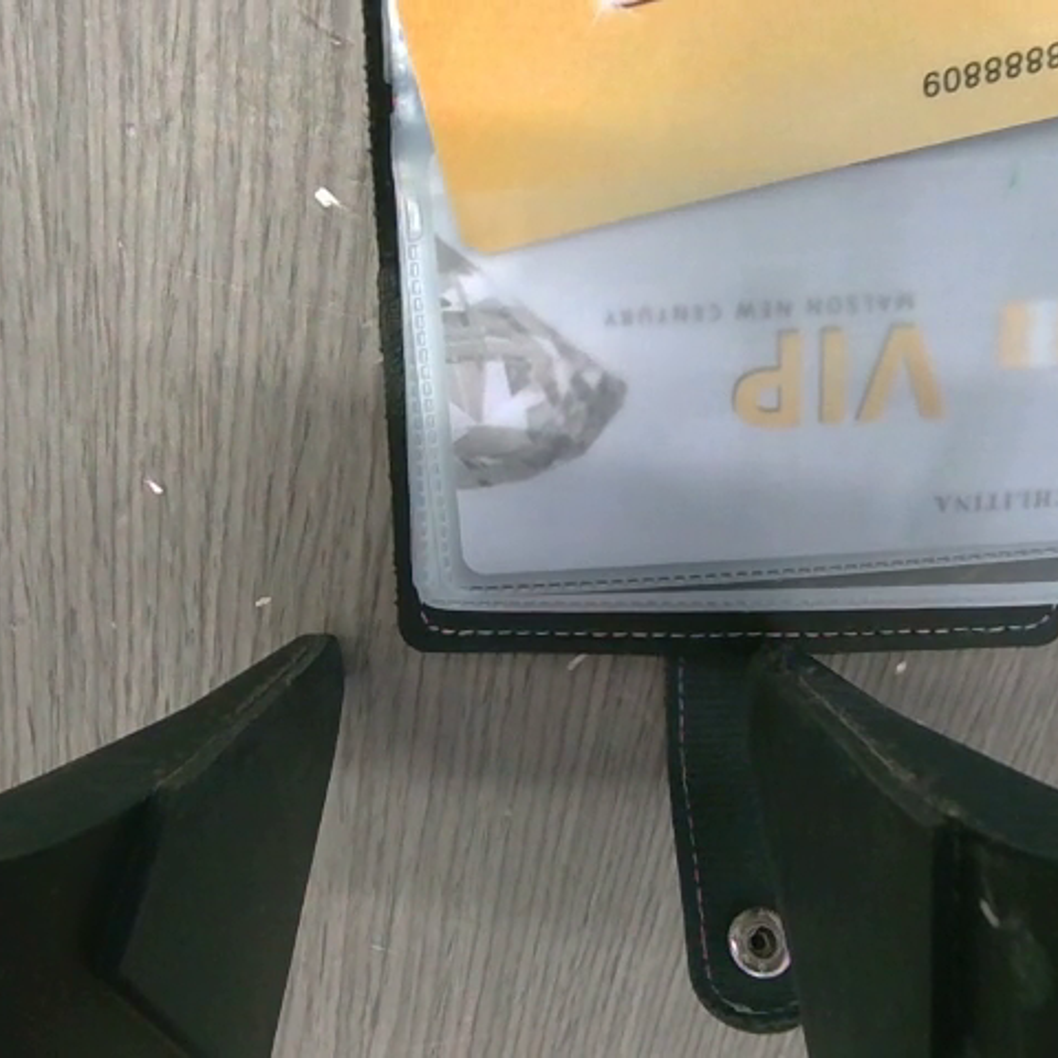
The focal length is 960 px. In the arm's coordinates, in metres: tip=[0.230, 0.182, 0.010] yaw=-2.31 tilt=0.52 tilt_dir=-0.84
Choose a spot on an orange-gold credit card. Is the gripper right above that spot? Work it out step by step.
Orange-gold credit card: at (616, 109)
Where the gripper would land: (535, 656)
Gap right in the image ≈ 0.009 m
Gap up in the image ≈ 0.077 m
Image right, in the arm's axes = (cos(yaw), sin(yaw)) = (cos(-2.31), sin(-2.31)) = (-0.674, -0.739)
Image up, in the arm's axes = (-sin(yaw), cos(yaw)) = (0.739, -0.674)
Move = gap right * image right + gap up * image up = 0.009 * (-0.674, -0.739) + 0.077 * (0.739, -0.674) = (0.051, -0.059) m
Target = tip + move = (0.230, 0.182) + (0.051, -0.059) = (0.281, 0.123) m
Length of the move = sqrt(0.051^2 + (-0.059)^2) = 0.078 m
Lined up (within 0.02 m)? 0.078 >= 0.02, so no
